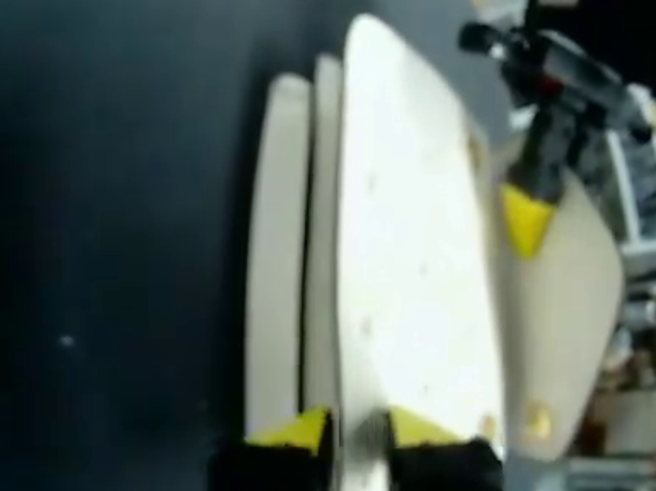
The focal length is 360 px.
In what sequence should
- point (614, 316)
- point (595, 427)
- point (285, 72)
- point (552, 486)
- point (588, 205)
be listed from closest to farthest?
point (614, 316)
point (588, 205)
point (285, 72)
point (552, 486)
point (595, 427)

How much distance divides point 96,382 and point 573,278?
20.5 centimetres

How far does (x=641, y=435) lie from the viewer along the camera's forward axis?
2.373m

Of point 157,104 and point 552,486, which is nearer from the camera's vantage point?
point 157,104

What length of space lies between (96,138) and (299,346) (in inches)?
4.34

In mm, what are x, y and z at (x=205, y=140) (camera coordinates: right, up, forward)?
(-50, 43, 137)

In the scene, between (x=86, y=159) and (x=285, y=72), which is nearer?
(x=86, y=159)

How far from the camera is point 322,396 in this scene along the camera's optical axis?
134 mm

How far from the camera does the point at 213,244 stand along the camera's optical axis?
0.438ft

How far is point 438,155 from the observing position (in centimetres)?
16.0

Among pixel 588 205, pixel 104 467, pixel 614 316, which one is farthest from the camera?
pixel 588 205

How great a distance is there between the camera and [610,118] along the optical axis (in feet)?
0.447

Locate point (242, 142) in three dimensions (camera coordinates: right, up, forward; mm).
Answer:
(-37, 45, 151)

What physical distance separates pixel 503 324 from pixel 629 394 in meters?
4.173

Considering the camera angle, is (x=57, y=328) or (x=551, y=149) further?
(x=551, y=149)

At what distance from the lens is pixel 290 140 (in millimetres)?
157

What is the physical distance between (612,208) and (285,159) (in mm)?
2933

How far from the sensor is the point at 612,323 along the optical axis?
12.2cm

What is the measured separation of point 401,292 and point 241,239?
66mm

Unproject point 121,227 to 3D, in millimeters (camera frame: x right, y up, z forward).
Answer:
(-70, 7, 109)

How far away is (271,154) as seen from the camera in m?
0.151

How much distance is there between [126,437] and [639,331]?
13.789 ft

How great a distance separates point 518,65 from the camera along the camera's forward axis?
12.9cm
